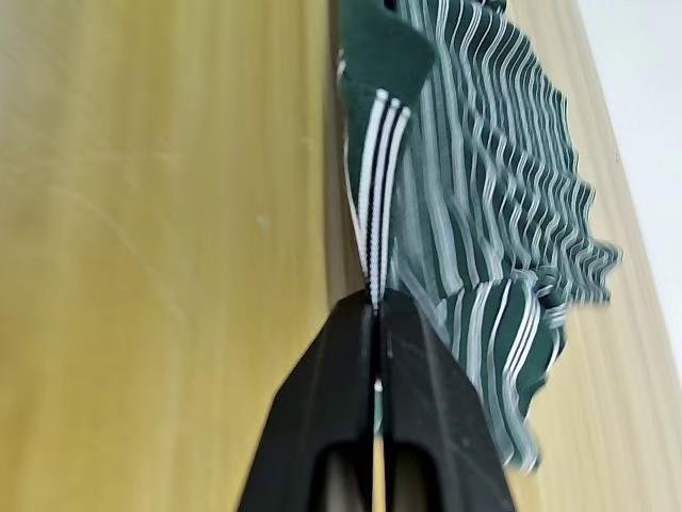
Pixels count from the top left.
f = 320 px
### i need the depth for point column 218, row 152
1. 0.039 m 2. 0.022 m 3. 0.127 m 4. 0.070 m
3.

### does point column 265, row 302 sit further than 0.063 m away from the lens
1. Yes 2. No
1.

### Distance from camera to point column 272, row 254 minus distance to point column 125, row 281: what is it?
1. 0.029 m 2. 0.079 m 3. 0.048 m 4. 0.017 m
1.

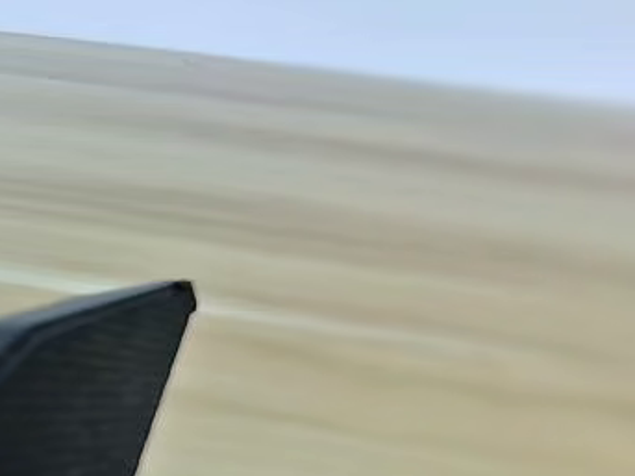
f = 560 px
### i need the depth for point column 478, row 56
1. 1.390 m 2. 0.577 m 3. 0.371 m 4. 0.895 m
2.

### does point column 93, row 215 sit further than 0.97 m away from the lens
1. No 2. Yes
1.

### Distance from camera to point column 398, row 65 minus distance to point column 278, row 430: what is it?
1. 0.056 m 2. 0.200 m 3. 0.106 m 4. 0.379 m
4.

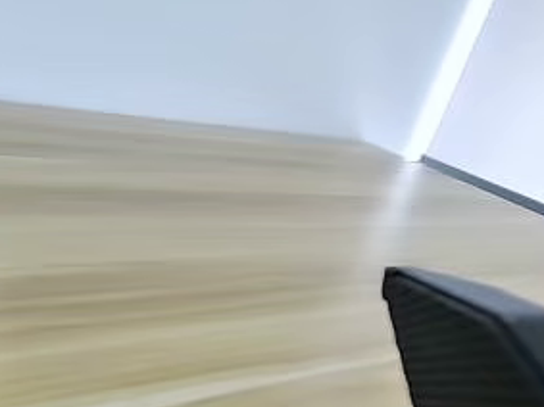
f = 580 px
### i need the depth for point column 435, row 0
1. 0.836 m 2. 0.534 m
1.

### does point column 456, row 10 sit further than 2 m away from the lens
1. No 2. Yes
1.

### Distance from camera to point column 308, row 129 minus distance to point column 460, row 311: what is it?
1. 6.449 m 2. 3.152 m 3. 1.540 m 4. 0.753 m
4.

